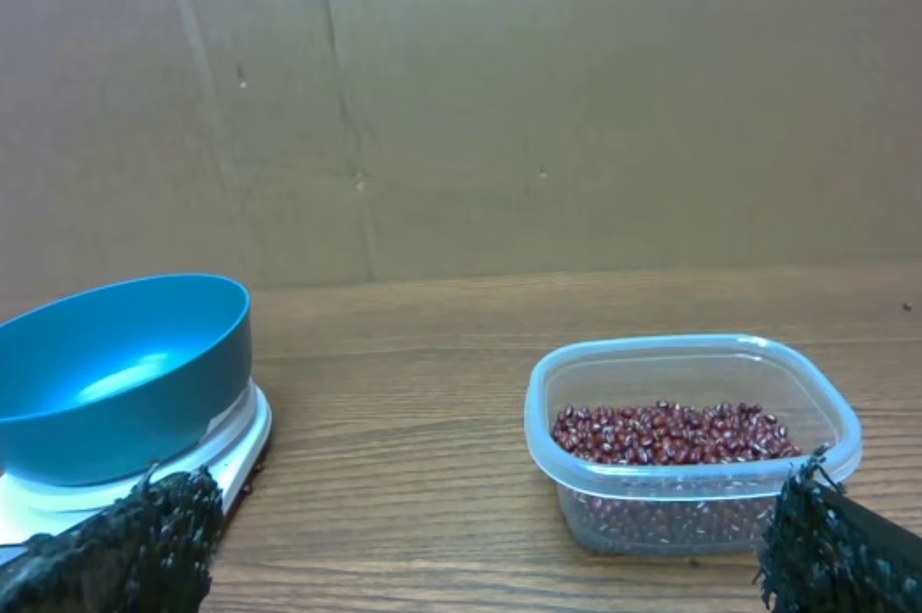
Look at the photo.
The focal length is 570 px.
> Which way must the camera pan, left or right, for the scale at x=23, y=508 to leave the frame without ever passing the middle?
right
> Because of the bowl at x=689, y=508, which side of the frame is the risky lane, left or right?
right
